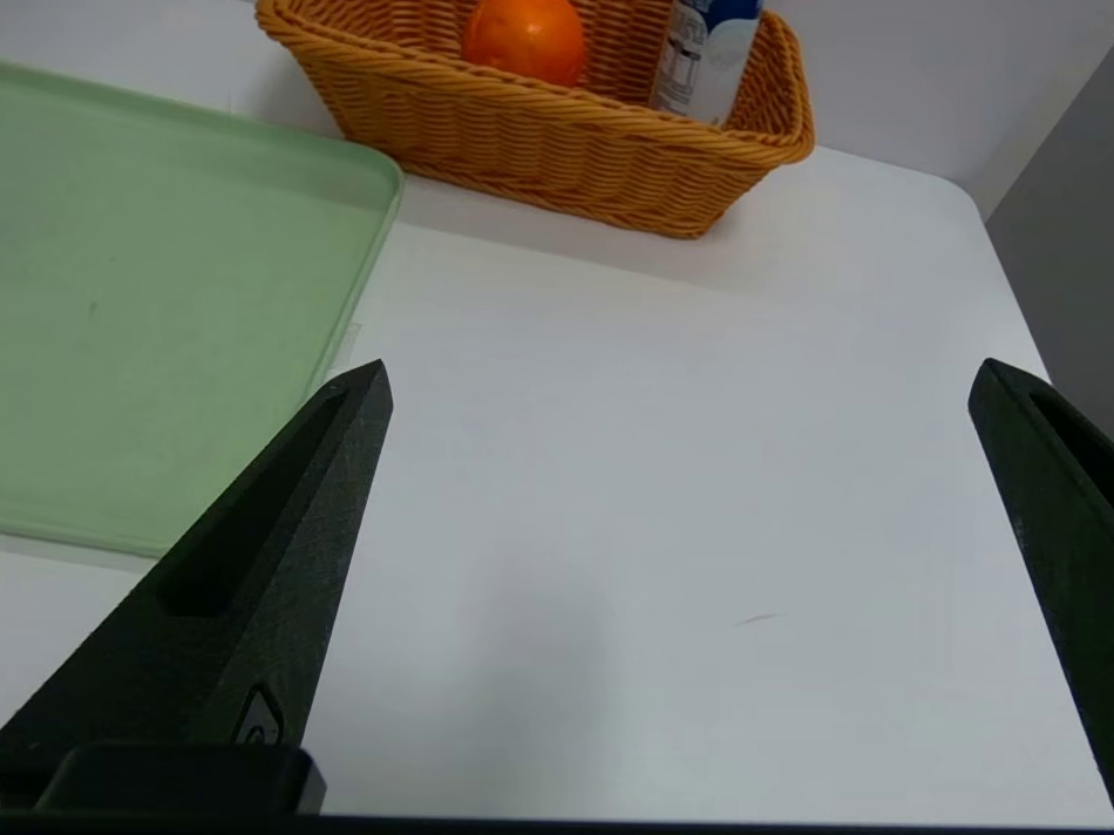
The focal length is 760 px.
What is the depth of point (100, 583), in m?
0.264
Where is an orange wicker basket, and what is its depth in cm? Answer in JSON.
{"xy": [572, 150], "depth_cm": 40.9}
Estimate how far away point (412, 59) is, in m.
0.364
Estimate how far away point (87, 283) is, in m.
0.343
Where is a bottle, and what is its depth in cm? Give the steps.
Position in the image: (697, 68)
Opposite edges: (667, 40), (746, 60)
Size in pixels = sqrt((746 - 667)^2 + (60 - 40)^2) = 81 px
True size ≈ 4.6 cm
Depth = focal length * true size / size in pixels = 760 * 4.6 / 81 = 43.2 cm
